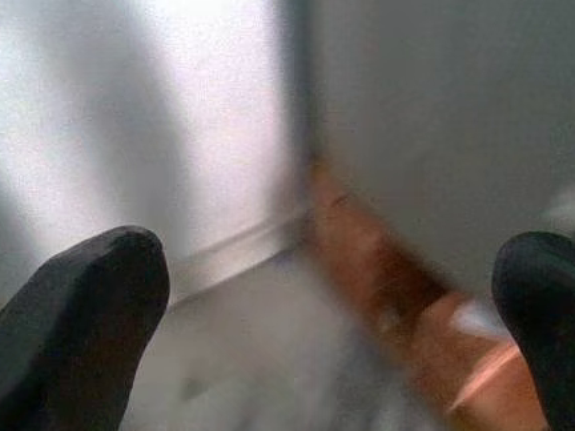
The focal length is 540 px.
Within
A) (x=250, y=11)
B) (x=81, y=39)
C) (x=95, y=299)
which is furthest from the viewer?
(x=250, y=11)

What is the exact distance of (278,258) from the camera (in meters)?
0.923

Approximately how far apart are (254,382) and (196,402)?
0.297 feet

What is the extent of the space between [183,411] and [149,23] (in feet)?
1.756

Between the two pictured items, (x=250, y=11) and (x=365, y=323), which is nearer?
(x=250, y=11)

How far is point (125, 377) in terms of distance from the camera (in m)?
0.089

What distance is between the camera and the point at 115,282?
0.081 metres

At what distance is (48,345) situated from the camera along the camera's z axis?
6.3cm

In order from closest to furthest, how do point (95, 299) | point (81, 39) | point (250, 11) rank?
point (95, 299), point (81, 39), point (250, 11)

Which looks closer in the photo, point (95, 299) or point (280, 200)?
point (95, 299)

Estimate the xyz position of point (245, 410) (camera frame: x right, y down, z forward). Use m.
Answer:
(-0.061, 0.286, 0.789)

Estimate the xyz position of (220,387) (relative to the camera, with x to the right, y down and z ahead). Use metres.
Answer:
(-0.100, 0.258, 0.807)

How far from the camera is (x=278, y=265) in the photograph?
91.2 cm

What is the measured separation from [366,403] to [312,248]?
0.244 m

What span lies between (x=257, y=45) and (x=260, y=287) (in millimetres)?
386

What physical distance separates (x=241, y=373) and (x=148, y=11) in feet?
1.698

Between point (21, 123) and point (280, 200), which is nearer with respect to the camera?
point (21, 123)

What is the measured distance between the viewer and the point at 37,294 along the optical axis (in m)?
0.071

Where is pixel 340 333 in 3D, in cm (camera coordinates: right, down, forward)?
(8.2, 18.3, 83.7)

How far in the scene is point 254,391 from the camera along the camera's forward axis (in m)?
0.801

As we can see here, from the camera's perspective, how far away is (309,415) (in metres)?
0.777

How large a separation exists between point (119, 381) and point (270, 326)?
78.2 cm

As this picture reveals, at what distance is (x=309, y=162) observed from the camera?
2.444ft
